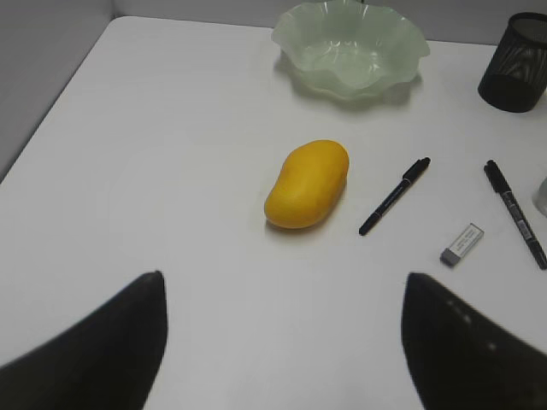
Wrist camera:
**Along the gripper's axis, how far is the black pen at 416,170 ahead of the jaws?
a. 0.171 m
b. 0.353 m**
b. 0.353 m

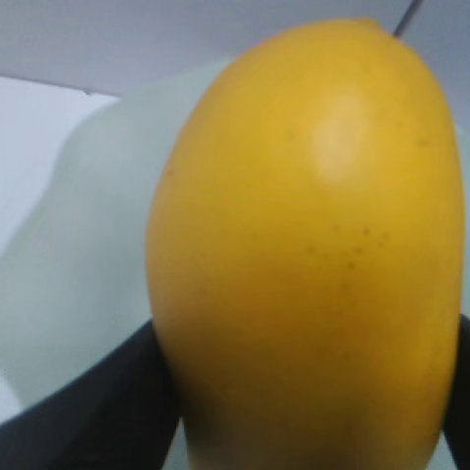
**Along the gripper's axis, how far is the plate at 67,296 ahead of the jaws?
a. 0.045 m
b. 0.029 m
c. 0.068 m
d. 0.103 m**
c. 0.068 m

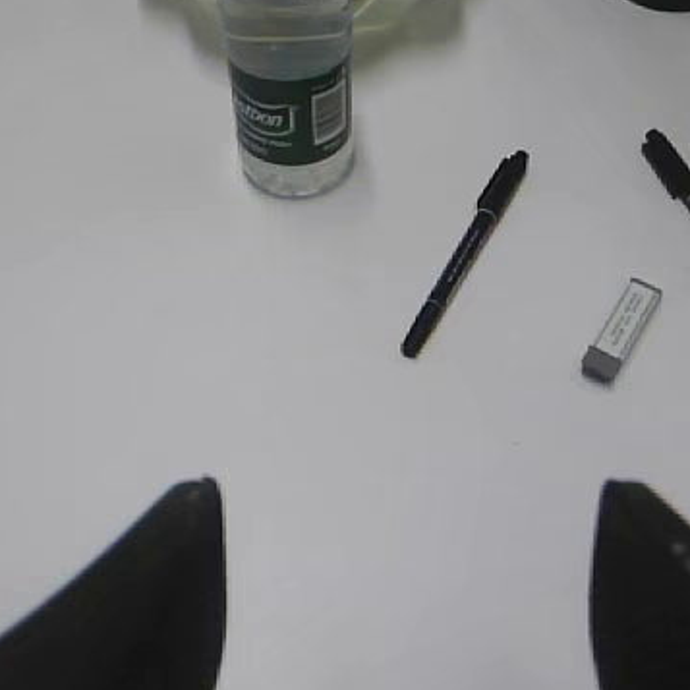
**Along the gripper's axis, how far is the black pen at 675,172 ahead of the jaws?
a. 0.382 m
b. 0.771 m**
a. 0.382 m

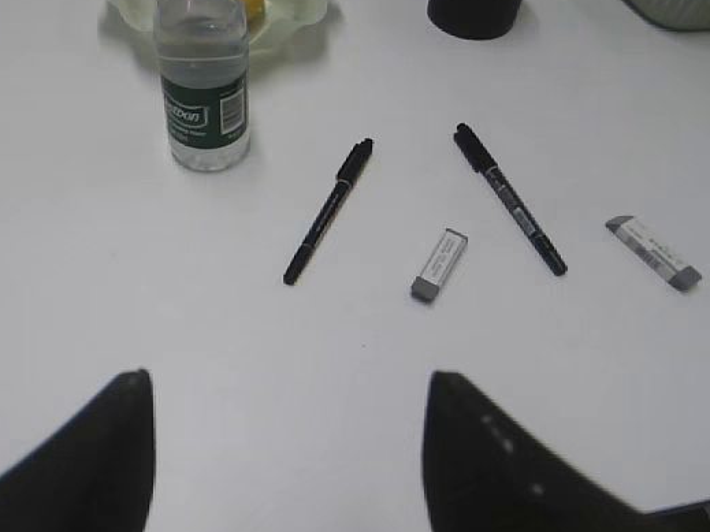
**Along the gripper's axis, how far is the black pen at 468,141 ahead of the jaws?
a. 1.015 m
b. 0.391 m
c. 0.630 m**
b. 0.391 m

